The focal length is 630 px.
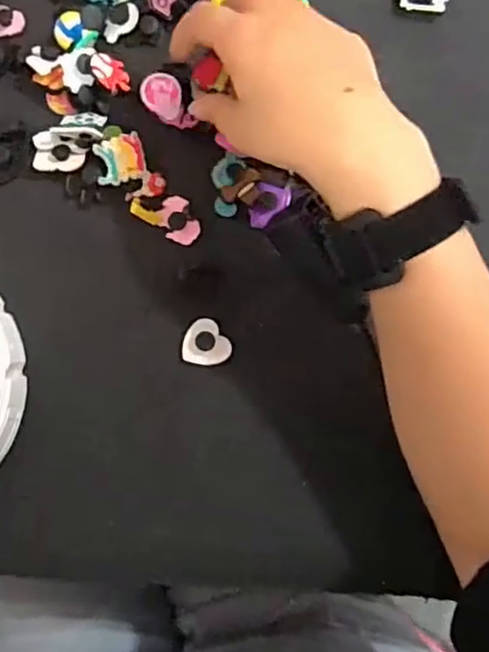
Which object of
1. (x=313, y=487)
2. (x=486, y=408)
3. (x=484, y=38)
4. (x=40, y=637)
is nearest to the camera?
(x=486, y=408)

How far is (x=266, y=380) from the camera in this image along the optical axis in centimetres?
37.5

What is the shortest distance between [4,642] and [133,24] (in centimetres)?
50.0

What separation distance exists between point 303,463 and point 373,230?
15.1 centimetres

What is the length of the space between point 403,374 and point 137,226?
0.581 feet

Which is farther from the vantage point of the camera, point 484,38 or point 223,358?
point 484,38

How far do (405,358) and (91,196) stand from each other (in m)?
0.209

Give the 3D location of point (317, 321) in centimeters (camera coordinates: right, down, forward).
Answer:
(4.1, -0.3, 36.7)

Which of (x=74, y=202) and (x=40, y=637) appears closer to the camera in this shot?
(x=74, y=202)

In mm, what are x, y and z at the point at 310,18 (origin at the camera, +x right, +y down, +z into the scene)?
(32, -154, 311)

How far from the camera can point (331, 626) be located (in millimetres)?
502

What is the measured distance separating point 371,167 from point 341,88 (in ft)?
0.124

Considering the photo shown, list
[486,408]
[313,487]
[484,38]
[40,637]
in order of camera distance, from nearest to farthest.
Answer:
[486,408]
[313,487]
[484,38]
[40,637]

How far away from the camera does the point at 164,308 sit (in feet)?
1.235

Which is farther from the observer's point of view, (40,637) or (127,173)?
(40,637)

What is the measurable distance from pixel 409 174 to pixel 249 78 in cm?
8.7

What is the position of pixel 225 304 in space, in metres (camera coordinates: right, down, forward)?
(-0.012, -0.014, 0.377)

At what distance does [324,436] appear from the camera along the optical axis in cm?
36.8

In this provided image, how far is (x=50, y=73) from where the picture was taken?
14.97 inches

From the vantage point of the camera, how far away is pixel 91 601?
525 mm

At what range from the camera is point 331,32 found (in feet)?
1.016

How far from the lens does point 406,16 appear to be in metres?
0.413

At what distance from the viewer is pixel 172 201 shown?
1.257 feet
